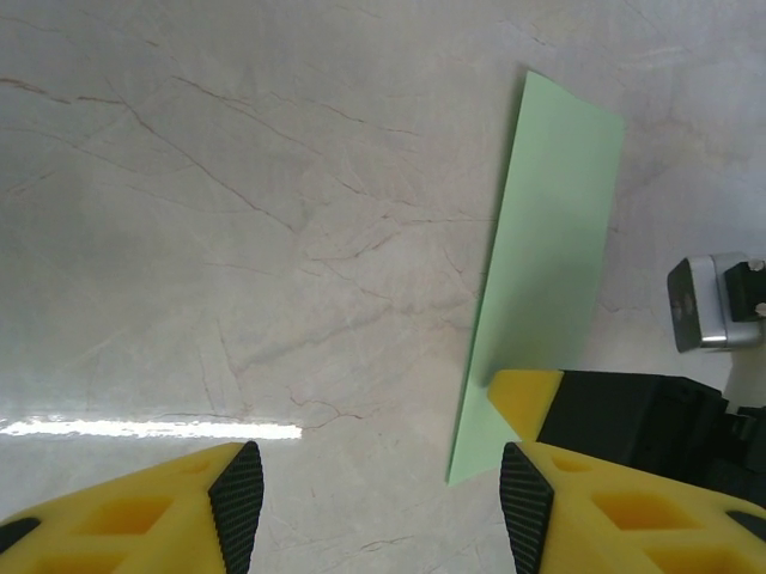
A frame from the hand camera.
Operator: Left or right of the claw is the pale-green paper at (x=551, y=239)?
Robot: Right
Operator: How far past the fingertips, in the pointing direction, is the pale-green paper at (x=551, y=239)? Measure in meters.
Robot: 0.16m
